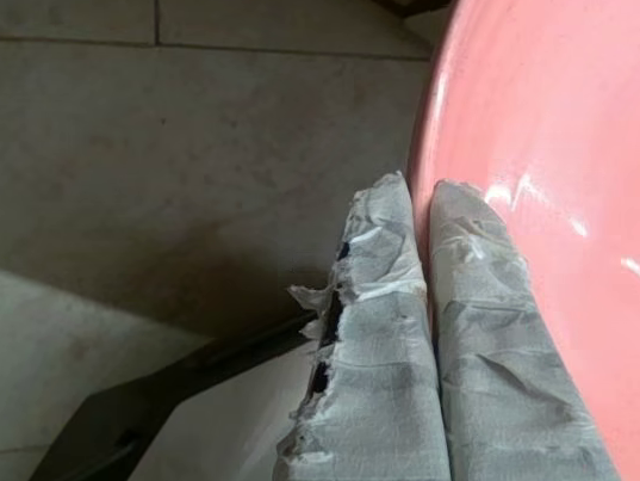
The depth of pixel 395,125 is 73.1 cm.
When pixel 569,449 and the pale tiled floor at 44,174 are compared by camera distance, the farther is the pale tiled floor at 44,174.
The straight-line distance between pixel 395,125 and the pale tiled floor at 44,174 is 31.3 cm.
Along the camera's viewing axis, pixel 333,205 is 71.8 cm out.
The range from the camera to pixel 49,125 is 61.9 cm.
The z-distance from the camera to pixel 555,2 is 15.3 cm.
The range from the camera to pixel 155,119 is 64.9 cm.
